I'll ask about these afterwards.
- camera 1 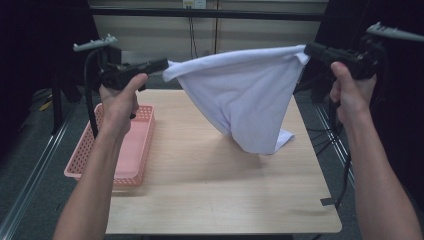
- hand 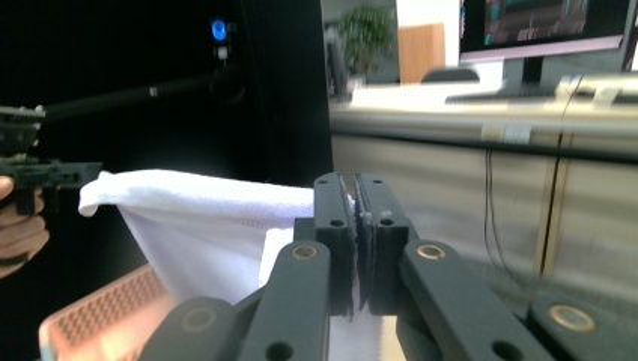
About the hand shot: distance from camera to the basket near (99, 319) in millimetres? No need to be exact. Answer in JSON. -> {"answer_mm": 621}
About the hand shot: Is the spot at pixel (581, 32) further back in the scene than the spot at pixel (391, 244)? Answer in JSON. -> {"answer": true}
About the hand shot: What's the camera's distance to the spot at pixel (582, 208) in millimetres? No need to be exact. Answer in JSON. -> {"answer_mm": 1221}
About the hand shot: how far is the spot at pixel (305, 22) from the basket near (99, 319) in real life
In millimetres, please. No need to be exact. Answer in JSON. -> {"answer_mm": 1110}
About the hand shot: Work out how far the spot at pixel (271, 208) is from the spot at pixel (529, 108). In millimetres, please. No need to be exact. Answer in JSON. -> {"answer_mm": 1322}
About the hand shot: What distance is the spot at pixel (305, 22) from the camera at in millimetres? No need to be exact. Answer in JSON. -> {"answer_mm": 1218}
